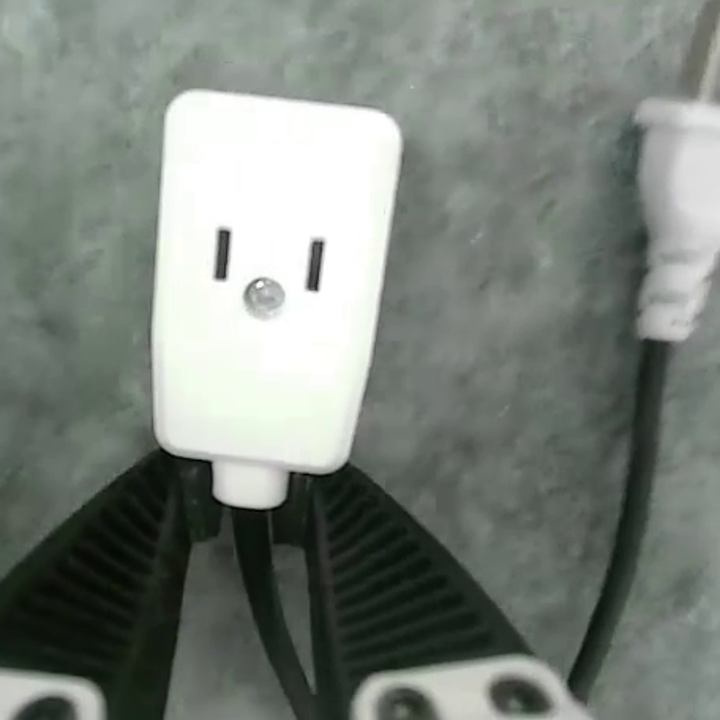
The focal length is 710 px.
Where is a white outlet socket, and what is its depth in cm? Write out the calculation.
Position in the image: (270, 288)
Edges: (243, 505), (287, 100)
Size in pixels = sqrt((287 - 243)**2 + (505 - 100)**2) = 407 px
Real size ~ 6.0 cm
Distance from the camera = focal length * real size / size in pixels = 710 * 6.0 / 407 = 10.5 cm
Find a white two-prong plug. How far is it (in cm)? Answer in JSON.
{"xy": [698, 160], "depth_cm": 11.0}
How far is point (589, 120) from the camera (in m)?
0.112
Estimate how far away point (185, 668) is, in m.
0.130
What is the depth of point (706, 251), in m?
0.116
